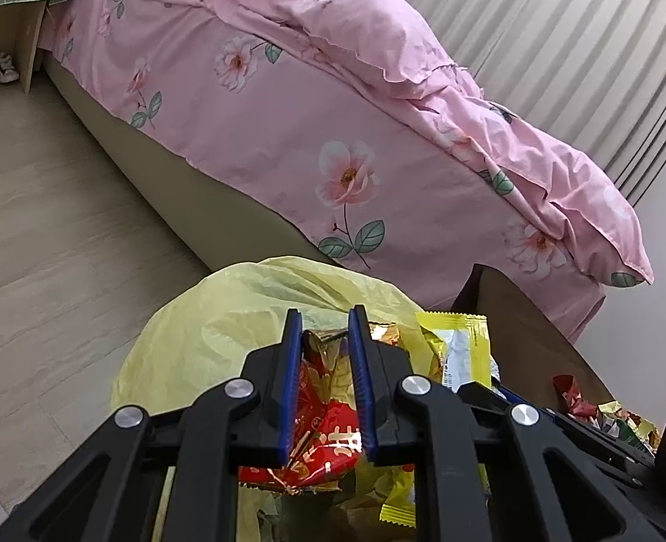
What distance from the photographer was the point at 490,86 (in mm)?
1839

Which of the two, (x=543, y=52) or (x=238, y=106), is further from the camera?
(x=543, y=52)

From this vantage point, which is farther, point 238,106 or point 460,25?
point 460,25

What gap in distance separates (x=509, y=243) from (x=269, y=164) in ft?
1.40

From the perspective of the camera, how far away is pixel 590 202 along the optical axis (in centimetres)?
42.3

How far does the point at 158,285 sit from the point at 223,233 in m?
0.20

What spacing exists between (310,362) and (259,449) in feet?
0.22

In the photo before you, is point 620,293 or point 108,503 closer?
point 108,503

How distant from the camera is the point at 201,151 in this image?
0.67 meters

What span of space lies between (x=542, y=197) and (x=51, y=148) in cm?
123.7

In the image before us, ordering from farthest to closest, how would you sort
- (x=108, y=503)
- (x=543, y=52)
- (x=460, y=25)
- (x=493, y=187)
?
(x=460, y=25)
(x=543, y=52)
(x=493, y=187)
(x=108, y=503)

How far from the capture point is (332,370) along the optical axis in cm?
13.4

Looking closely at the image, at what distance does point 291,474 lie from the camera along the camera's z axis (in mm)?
113

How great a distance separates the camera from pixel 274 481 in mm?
110

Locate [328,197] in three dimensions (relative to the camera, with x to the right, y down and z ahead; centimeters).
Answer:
(-0.8, -12.2, 58.5)

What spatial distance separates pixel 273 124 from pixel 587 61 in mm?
2118

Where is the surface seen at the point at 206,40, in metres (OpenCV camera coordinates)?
(-0.251, -0.450, 0.568)

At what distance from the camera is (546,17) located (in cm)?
146.1

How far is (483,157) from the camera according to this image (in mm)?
457

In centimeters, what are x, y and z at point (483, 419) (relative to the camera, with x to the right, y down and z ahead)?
(3.7, 3.8, 7.8)

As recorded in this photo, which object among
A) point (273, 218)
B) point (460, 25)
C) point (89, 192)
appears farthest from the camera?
point (460, 25)

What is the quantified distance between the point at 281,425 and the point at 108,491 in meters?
0.04

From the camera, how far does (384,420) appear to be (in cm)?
7.5
